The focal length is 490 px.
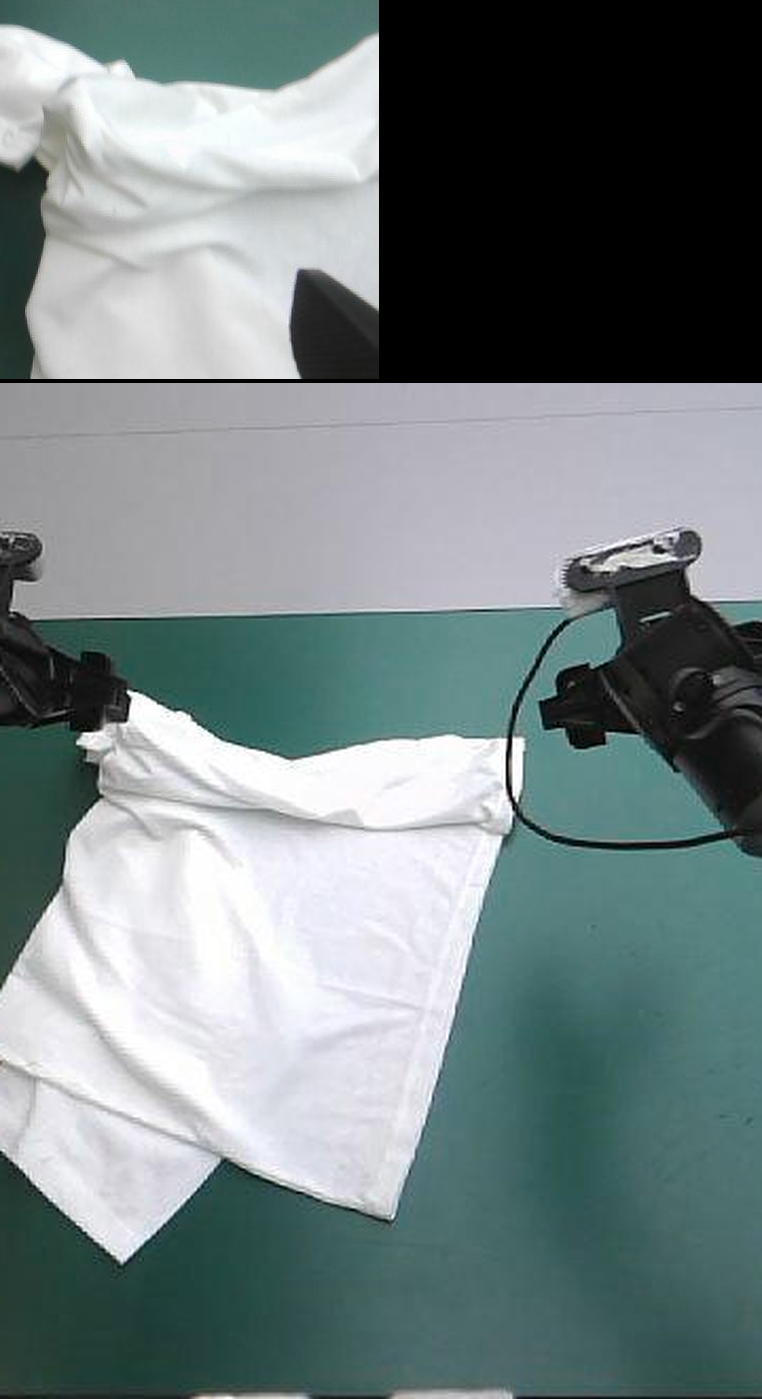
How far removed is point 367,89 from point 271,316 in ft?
0.56

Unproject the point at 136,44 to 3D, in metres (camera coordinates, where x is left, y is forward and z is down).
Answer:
(0.037, 0.341, -0.102)

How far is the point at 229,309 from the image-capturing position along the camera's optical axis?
1.015 feet

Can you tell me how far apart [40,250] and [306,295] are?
0.23 meters

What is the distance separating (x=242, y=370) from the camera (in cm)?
30.4

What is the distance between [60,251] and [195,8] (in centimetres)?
19.6

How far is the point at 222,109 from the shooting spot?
33.1cm

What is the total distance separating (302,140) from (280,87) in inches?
1.82

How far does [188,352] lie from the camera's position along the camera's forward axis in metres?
0.30

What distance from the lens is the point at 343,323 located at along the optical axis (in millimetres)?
97

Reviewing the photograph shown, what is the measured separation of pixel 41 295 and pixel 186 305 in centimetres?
8.8

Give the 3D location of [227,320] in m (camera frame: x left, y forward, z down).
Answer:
(-0.023, 0.307, 0.079)

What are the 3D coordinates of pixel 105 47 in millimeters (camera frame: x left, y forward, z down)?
(59, 336, -99)

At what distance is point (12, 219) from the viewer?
0.30 metres

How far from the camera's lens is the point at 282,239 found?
0.33 metres

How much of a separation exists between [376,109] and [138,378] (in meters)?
0.23

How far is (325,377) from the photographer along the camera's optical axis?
0.347 feet

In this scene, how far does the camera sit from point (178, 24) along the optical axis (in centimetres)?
35.0
